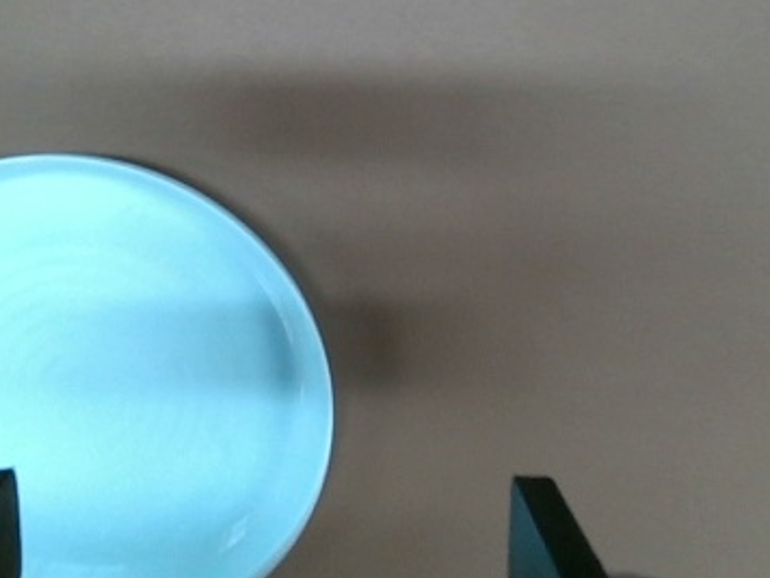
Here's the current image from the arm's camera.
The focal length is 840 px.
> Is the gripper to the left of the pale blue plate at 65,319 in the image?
No.
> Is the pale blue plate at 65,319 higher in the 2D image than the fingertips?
Yes.
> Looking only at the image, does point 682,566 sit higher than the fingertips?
No.
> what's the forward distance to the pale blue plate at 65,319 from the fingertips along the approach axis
Approximately 13.9 cm.
